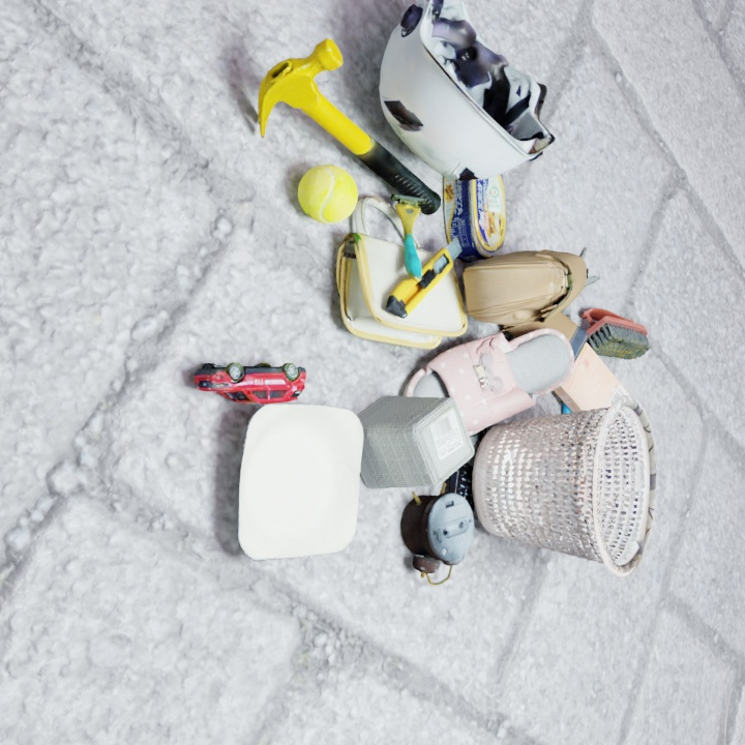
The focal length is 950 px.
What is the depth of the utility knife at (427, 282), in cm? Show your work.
Edge pixels: (459, 242), (389, 313)
True size across the view ≈ 11.9 cm
Apparent size = √((459 - 389)² + (313 - 242)²) = 100 px
Distance from the camera = focal length × true size / apparent size = 950 × 11.9 / 100 = 113.0 cm
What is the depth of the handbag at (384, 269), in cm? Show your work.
Edge pixels: (376, 196), (377, 341)
True size across the view ≈ 17.6 cm
Apparent size = √((377 - 376)² + (341 - 196)²) = 145 px
Distance from the camera = focal length × true size / apparent size = 950 × 17.6 / 145 = 115.3 cm
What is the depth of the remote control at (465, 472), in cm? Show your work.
Edge pixels: (484, 429), (472, 505)
True size across the view ≈ 10.0 cm
Apparent size = √((484 - 472)² + (505 - 429)²) = 77 px
Distance from the camera = focal length × true size / apparent size = 950 × 10.0 / 77 = 123.4 cm
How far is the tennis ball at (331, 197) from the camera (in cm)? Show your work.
Edge pixels: (297, 193), (358, 193)
True size across the view ≈ 6.8 cm
Apparent size = 358 - 297 = 61 px
Distance from the camera = focal length × true size / apparent size = 950 × 6.8 / 61 = 105.9 cm
